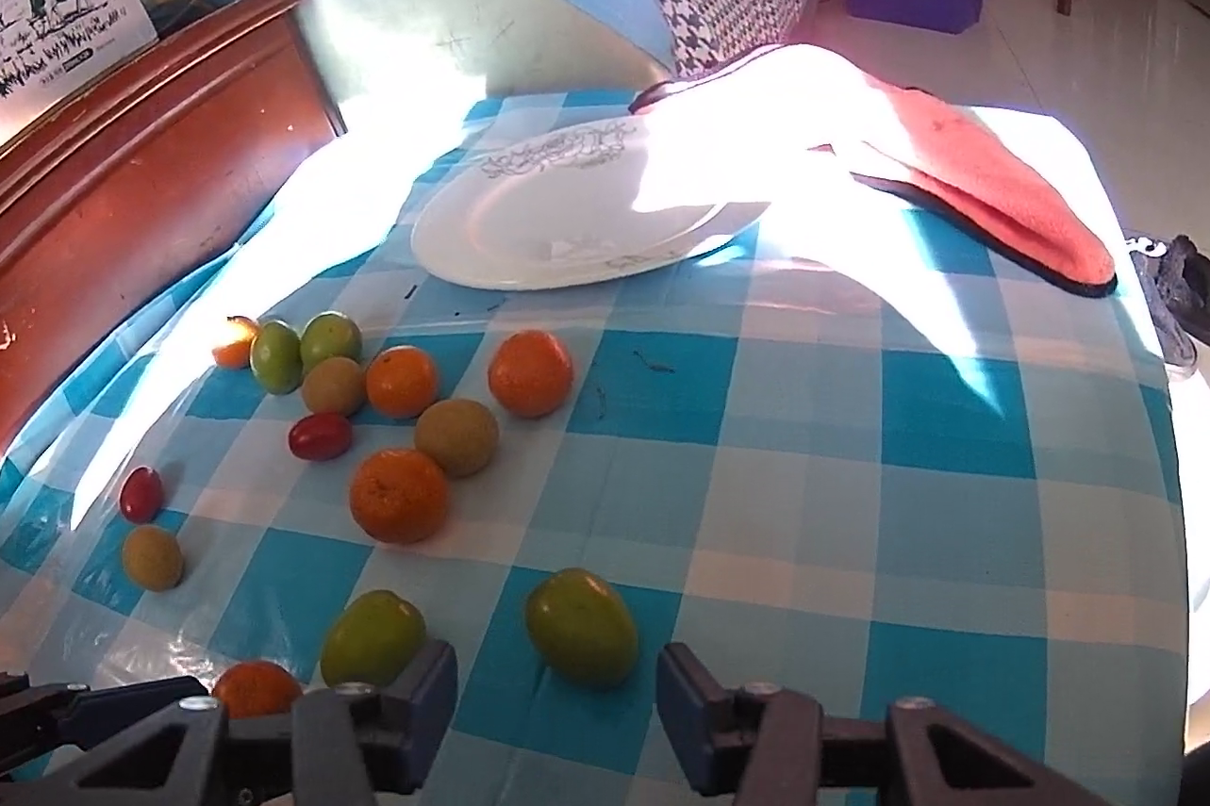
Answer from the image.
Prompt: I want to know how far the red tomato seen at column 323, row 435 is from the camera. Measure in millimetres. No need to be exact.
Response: 278 millimetres

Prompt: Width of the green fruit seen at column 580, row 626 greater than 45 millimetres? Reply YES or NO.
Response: NO

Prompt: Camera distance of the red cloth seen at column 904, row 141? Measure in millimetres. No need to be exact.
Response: 285 millimetres

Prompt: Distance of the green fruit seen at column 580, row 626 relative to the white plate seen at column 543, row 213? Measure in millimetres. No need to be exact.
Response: 264 millimetres

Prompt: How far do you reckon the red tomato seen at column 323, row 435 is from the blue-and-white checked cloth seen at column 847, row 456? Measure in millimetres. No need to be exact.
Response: 201 millimetres

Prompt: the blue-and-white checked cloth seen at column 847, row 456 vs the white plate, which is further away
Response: the white plate

